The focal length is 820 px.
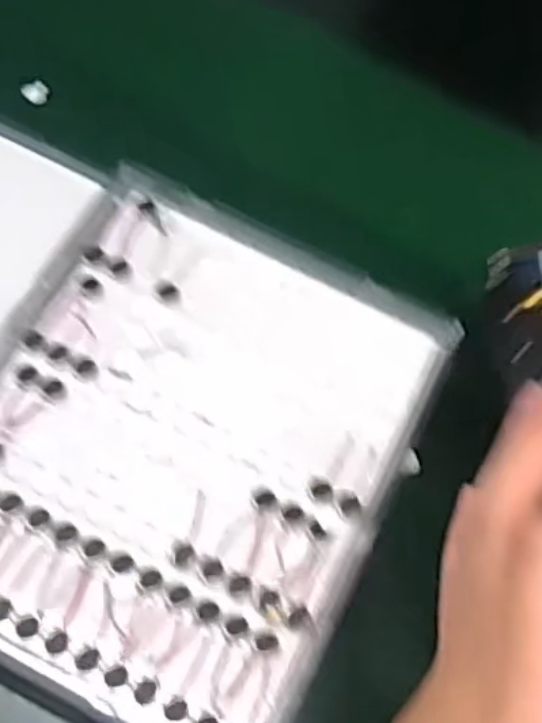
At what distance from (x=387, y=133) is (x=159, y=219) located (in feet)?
0.634

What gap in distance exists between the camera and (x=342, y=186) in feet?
1.673

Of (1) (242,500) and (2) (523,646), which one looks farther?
(1) (242,500)

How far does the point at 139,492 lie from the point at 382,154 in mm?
289

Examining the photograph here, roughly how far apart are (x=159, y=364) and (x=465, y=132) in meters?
0.274

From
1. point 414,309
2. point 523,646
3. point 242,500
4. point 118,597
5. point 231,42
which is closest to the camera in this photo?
point 523,646

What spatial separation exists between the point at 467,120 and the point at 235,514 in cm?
31.5

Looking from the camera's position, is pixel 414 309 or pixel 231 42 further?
pixel 231 42

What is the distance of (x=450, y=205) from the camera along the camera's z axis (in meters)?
0.517

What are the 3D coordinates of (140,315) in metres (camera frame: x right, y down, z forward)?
(-0.057, -0.019, 0.352)

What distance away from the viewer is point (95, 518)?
30.0cm

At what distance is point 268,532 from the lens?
0.316 meters

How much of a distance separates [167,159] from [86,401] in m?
0.251

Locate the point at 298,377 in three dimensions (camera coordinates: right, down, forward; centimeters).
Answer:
(1.0, 0.8, 35.5)

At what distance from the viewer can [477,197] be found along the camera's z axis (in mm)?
518

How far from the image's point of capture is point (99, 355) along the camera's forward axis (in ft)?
1.109

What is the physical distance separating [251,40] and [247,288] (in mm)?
196

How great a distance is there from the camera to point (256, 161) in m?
0.498

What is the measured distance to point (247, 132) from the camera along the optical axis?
497 mm

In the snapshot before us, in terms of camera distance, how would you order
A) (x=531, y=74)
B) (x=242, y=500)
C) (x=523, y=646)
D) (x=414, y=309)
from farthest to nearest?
(x=531, y=74) > (x=414, y=309) > (x=242, y=500) > (x=523, y=646)

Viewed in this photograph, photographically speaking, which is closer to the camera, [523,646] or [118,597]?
[523,646]

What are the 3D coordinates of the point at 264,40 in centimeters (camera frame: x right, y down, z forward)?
(-0.7, -17.9, 50.0)

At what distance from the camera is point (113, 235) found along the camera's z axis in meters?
0.369
